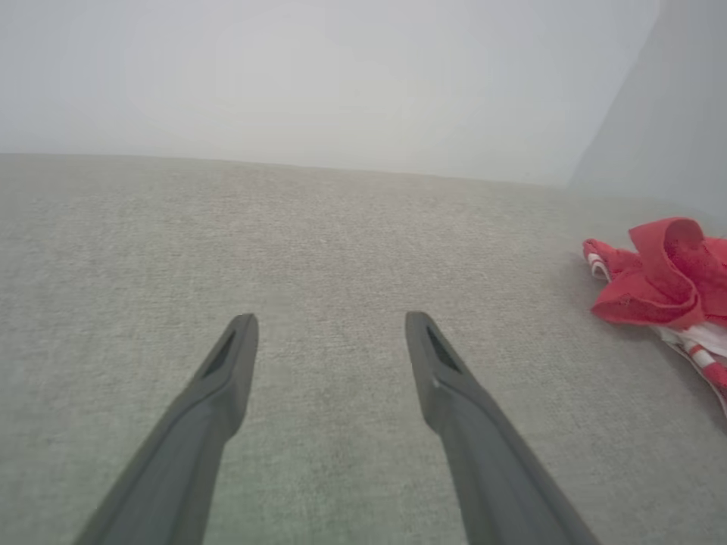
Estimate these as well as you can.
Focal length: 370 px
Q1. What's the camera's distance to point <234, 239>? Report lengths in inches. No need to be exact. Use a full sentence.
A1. The distance from the camera to point <234, 239> is 10 inches.

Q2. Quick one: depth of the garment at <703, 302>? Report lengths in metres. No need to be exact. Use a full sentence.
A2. Along the camera's viewing axis, the garment at <703, 302> is 0.22 metres out.

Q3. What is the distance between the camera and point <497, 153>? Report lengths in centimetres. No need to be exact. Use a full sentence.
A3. The distance between the lens and point <497, 153> is 64 centimetres.

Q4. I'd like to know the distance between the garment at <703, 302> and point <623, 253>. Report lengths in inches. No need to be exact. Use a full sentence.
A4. A straight line from the garment at <703, 302> to point <623, 253> would be 2 inches long.

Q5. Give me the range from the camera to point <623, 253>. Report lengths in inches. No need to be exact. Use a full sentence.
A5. From where the picture was taken, point <623, 253> is about 10 inches away.

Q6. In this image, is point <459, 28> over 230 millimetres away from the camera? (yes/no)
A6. Yes

